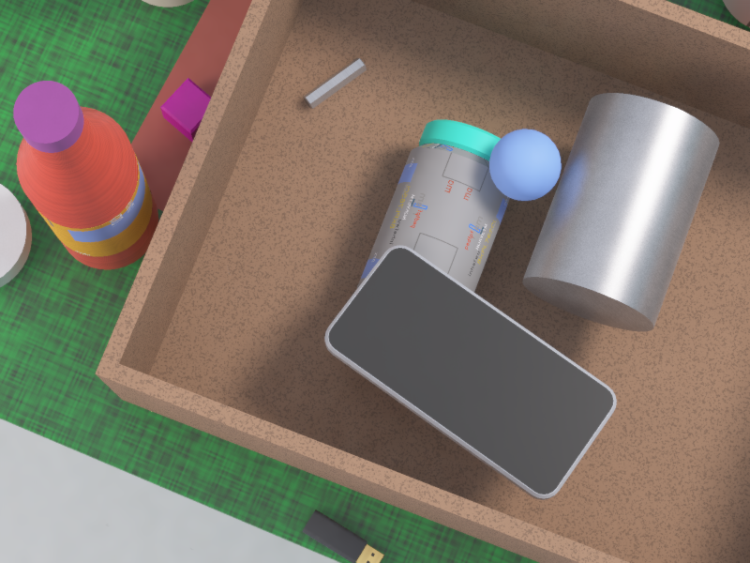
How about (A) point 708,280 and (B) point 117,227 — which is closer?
(B) point 117,227

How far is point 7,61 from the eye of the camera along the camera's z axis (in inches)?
39.83

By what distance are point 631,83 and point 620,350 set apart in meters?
0.165

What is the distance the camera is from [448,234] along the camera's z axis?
93.4 centimetres

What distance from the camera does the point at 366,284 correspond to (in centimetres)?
91.7

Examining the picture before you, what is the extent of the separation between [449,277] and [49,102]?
0.257 meters

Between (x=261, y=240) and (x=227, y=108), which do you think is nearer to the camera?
(x=227, y=108)

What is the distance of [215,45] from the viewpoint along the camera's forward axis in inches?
40.07

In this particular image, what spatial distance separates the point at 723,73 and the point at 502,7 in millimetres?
134

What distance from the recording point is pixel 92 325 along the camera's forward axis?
3.230ft

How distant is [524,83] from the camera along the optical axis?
1.017 meters

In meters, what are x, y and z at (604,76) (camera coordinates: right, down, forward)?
(0.140, -0.125, 1.019)

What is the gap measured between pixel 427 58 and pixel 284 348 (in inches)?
7.79

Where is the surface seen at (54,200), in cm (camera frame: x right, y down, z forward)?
(-16.1, -4.1, 84.1)

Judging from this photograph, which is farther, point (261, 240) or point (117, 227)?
point (261, 240)

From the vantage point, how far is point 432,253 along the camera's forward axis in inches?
36.64

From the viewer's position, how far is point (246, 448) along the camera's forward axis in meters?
0.974
